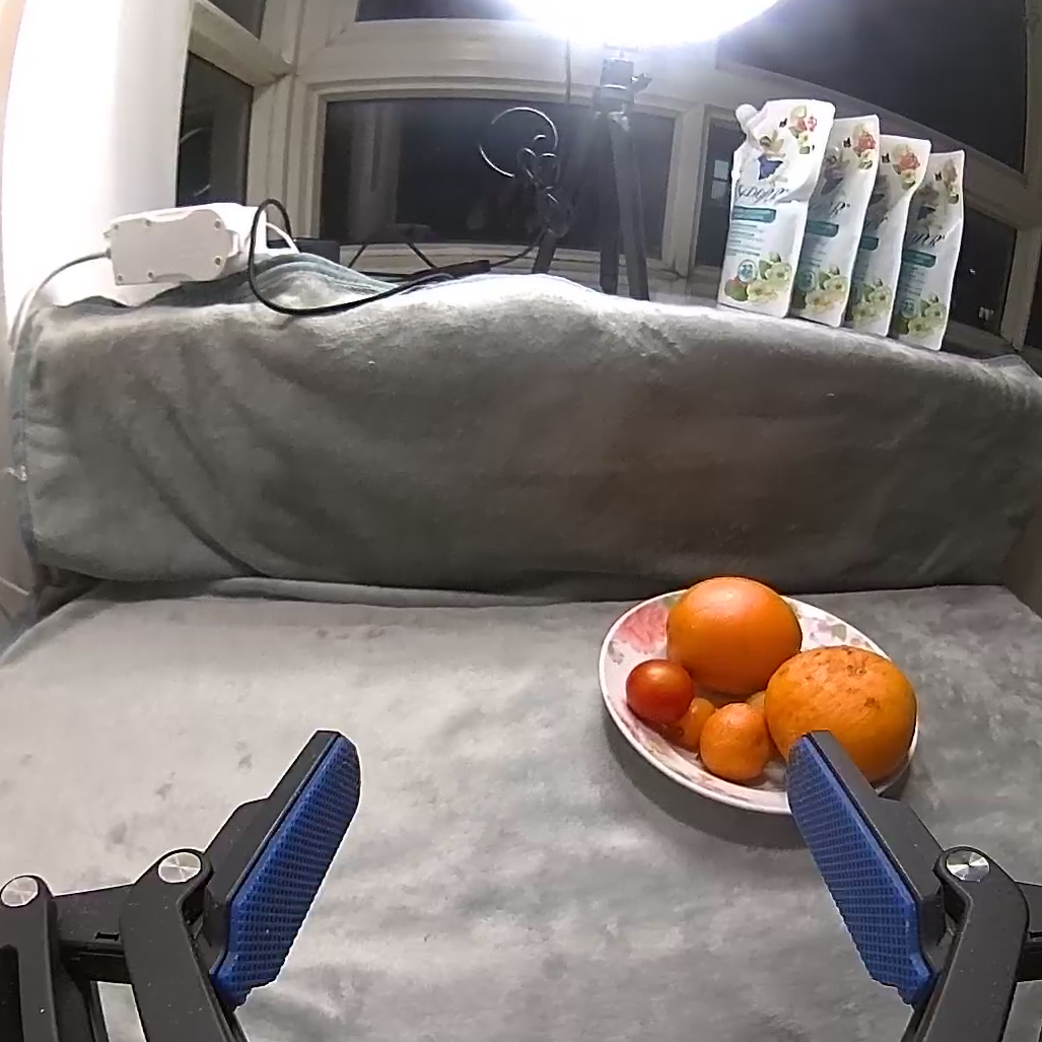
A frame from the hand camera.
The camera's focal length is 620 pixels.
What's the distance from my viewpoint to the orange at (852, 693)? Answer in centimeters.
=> around 25 cm
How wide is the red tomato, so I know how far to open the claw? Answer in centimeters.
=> around 3 cm
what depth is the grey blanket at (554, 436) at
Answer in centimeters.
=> around 37 cm
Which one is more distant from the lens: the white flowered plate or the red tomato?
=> the white flowered plate
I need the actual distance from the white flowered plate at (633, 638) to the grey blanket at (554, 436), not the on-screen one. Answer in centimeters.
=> around 13 cm
